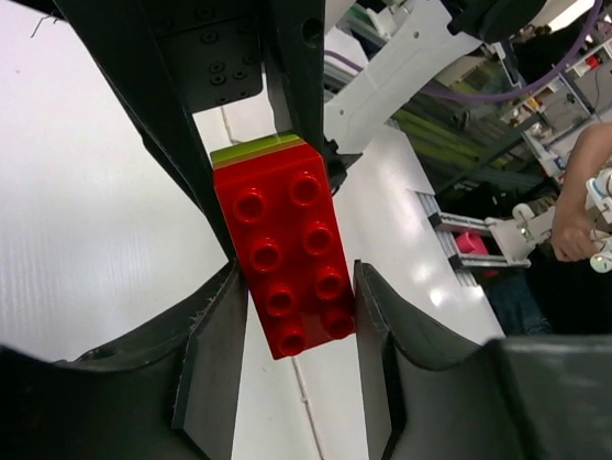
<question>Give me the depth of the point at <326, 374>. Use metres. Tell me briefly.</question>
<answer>That's 0.550 m.</answer>
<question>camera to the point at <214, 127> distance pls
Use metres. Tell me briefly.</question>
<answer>Roughly 0.659 m from the viewpoint.</answer>
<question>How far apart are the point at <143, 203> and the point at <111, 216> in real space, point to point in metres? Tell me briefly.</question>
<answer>That's roughly 0.045 m.</answer>
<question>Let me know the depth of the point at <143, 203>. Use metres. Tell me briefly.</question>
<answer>Approximately 0.505 m.</answer>
